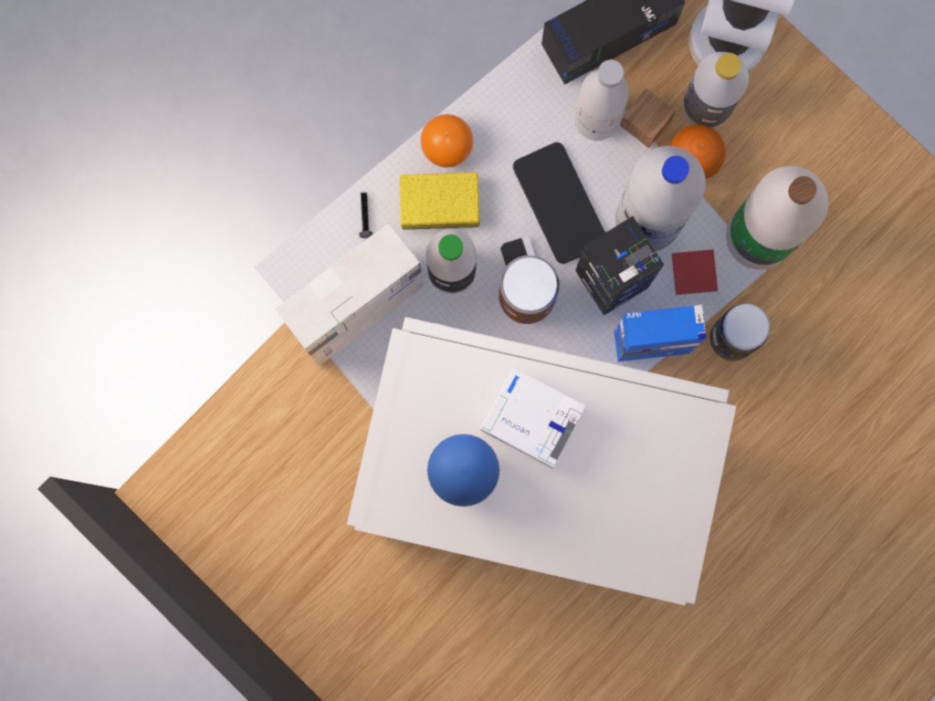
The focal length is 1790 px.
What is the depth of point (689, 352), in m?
2.320
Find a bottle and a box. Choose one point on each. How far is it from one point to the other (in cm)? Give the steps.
Bottle: at (715, 89), depth ≈ 221.6 cm
Box: at (532, 418), depth ≈ 182.0 cm
Offset across the image ≈ 45.9 cm
Depth offset = 221.6 - 182.0 = 39.6 cm
Straight-line distance = sqrt(offset across the image^2 + depth offset^2) = sqrt(45.9^2 + 39.6^2) = 60.6 cm
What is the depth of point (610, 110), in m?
2.221
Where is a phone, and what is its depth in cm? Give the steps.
Pixel: (558, 201)
Edges: (535, 214), (584, 190)
Size in pixels = sqrt((584 - 535)^2 + (214 - 190)^2) = 55 px
True size ≈ 7.2 cm
Distance from the camera = focal length * true size / size in pixels = 1790 * 7.2 / 55 = 234.3 cm
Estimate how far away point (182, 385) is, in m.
3.157
